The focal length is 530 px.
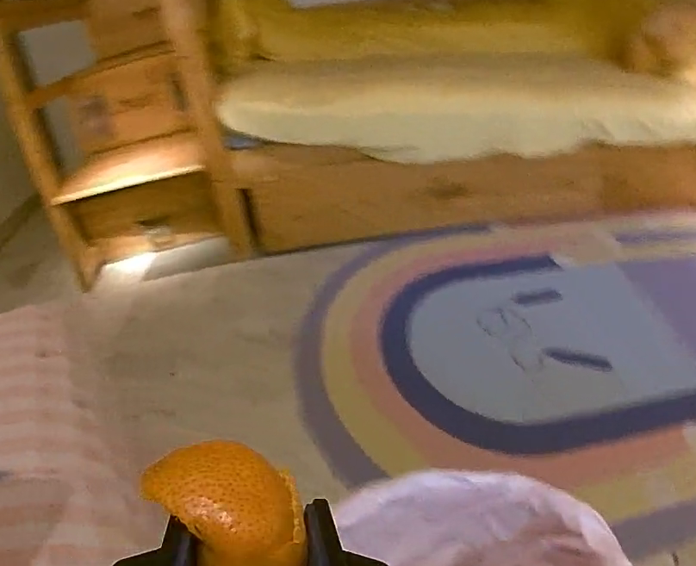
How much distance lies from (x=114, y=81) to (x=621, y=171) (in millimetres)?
1433

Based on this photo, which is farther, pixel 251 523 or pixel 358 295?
pixel 358 295

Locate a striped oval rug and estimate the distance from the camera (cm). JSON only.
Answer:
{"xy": [612, 353], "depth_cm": 89.8}

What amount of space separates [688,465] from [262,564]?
2.693 ft

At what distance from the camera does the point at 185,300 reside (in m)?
1.219

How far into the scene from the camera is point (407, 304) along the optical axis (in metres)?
1.088

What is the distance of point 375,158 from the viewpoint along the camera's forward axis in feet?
4.035

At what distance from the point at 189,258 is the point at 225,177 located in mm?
292

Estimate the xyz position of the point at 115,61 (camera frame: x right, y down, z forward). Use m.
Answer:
(-0.683, -0.734, 1.473)

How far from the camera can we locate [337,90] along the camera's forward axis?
1.232 m

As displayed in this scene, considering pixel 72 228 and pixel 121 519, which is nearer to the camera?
pixel 121 519

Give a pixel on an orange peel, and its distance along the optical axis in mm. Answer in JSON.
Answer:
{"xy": [242, 534], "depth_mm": 94}

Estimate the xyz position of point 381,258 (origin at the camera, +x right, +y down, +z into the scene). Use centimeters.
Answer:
(7.9, -6.0, 126.2)

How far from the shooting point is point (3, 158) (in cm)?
193.7

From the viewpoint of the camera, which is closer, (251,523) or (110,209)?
(251,523)

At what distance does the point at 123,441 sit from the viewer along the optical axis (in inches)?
13.84

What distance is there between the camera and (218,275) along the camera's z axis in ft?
4.262

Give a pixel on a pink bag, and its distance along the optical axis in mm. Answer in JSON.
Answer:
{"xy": [543, 543], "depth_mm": 360}

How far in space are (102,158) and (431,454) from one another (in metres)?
1.258

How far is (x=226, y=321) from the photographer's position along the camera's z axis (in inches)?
43.90
